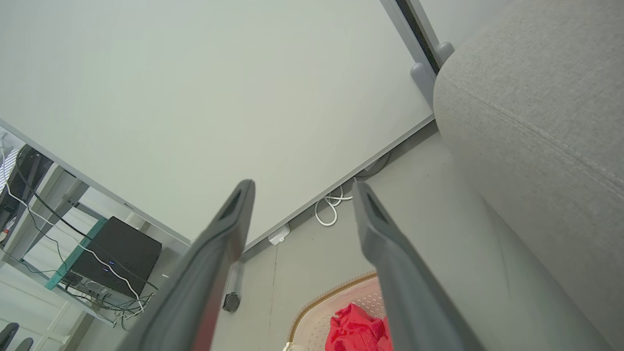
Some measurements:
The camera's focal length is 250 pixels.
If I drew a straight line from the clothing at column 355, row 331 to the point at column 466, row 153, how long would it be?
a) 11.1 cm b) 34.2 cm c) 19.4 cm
b
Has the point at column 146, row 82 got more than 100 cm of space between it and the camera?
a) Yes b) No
b
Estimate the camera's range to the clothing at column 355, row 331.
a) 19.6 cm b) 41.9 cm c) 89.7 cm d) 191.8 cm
b
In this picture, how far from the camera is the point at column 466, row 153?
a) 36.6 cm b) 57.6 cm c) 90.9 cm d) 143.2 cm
a
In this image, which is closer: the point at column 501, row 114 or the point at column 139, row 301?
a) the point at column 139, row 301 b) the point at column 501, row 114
b
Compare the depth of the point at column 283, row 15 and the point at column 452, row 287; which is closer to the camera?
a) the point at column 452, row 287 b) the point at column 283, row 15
a
